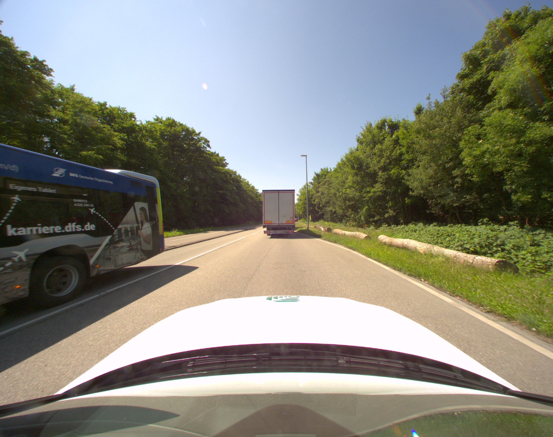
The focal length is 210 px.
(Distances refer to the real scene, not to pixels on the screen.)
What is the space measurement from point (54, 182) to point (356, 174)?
21033 mm

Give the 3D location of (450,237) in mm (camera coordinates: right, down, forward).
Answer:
(7127, 849, 8681)

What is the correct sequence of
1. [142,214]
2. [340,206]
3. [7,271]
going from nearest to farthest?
[7,271] → [142,214] → [340,206]

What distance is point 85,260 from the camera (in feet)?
14.9

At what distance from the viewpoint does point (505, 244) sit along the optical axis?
20.4 feet

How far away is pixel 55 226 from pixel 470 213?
80.6 feet

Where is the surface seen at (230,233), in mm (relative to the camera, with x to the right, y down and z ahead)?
(-5907, 1907, 24300)

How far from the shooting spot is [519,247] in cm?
617

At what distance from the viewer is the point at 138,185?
6418mm

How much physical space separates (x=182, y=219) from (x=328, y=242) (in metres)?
25.9

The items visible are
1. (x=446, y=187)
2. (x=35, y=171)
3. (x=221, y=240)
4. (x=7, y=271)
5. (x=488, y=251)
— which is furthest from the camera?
(x=221, y=240)

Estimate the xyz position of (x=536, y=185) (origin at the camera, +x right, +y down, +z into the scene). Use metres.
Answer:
(8.34, -1.01, 6.75)

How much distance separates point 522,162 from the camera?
653cm

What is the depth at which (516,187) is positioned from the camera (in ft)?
23.1

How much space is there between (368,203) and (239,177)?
40841 millimetres

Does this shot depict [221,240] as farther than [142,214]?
Yes

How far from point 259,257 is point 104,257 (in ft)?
15.8

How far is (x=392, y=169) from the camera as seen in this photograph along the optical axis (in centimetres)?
1668

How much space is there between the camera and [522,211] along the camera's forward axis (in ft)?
30.2

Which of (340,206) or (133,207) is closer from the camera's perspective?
(133,207)

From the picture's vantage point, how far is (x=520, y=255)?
18.2ft

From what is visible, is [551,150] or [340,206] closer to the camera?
[551,150]

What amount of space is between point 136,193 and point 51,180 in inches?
87.9
